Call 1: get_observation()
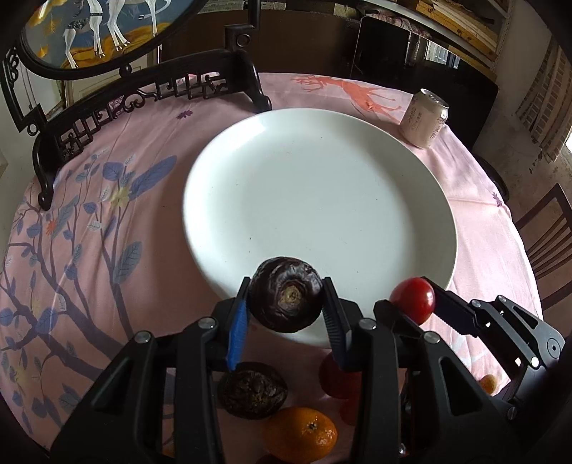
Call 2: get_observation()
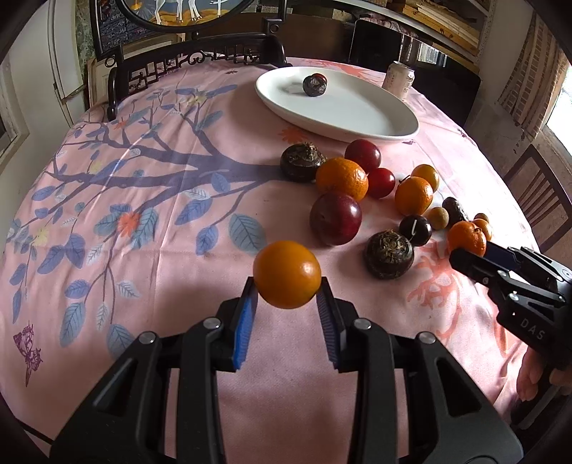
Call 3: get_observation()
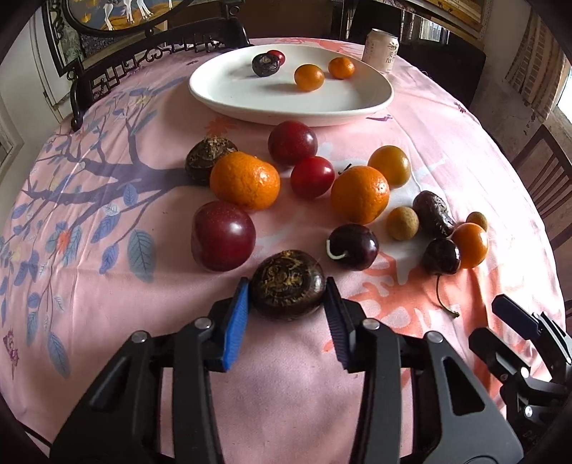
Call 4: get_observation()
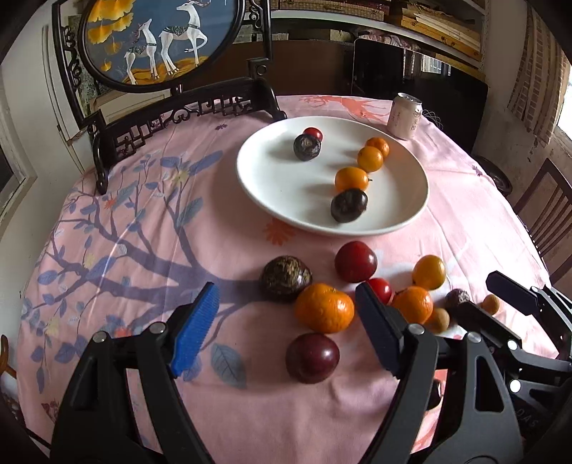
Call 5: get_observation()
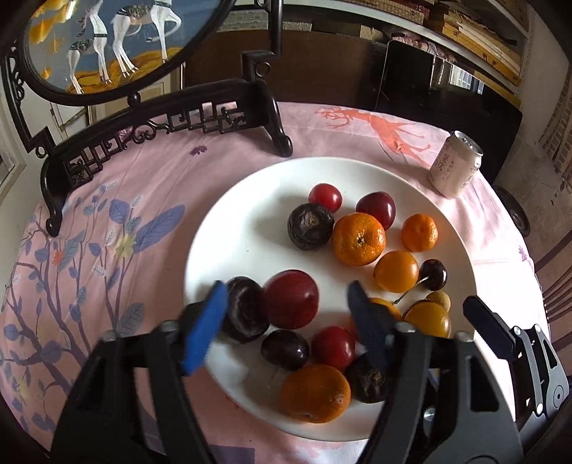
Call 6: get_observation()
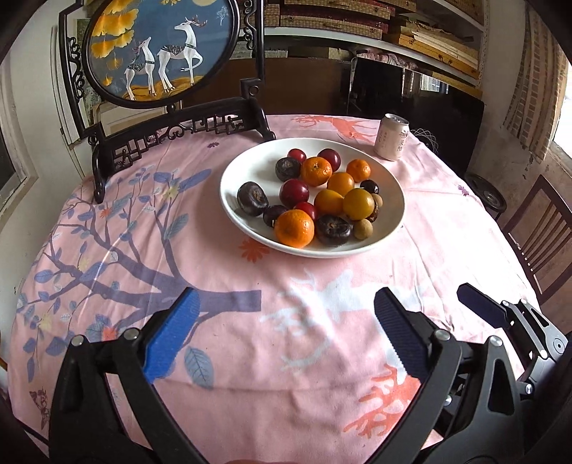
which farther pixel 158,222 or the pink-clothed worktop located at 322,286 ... Pixel 158,222
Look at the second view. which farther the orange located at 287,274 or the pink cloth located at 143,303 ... The pink cloth
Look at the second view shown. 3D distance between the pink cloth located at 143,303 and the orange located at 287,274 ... 10.9 centimetres
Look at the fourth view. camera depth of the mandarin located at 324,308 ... 14.3 centimetres
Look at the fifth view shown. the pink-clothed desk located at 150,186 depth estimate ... 23.7 centimetres
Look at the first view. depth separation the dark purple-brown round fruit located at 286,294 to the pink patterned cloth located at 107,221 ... 7.0 centimetres
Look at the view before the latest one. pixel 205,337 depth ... 7.8 centimetres
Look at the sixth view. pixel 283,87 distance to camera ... 94.3 centimetres
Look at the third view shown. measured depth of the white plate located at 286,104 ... 22.0 centimetres
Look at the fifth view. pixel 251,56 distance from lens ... 22.0 centimetres
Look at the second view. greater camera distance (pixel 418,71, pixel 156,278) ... Pixel 418,71
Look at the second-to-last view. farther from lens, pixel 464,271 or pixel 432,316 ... Pixel 464,271
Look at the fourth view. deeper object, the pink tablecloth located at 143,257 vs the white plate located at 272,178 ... The white plate
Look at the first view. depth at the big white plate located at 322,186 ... 21.5 centimetres
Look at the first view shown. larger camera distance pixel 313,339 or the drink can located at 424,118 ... The drink can located at 424,118
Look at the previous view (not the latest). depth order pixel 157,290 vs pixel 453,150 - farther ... Pixel 453,150
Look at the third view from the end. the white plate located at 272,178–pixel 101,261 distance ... 25.3 centimetres
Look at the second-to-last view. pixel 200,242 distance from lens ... 16.0 centimetres
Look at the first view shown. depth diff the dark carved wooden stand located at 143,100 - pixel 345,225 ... 4.1 centimetres
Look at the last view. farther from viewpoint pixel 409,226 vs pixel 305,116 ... Pixel 305,116
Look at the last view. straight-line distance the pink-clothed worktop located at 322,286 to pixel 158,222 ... 23.0 centimetres
